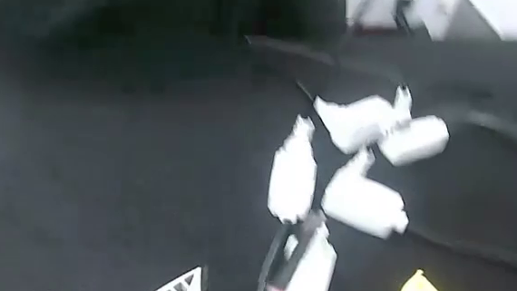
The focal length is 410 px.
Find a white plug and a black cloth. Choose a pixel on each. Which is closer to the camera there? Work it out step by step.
White plug: pixel (293, 177), depth ≈ 28.8 cm
Black cloth: pixel (109, 164), depth ≈ 32.6 cm
Depths: 28.8 < 32.6
Closer to the camera: white plug
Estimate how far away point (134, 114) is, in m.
0.360
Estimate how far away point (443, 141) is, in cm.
33.8
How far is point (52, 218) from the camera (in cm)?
29.8
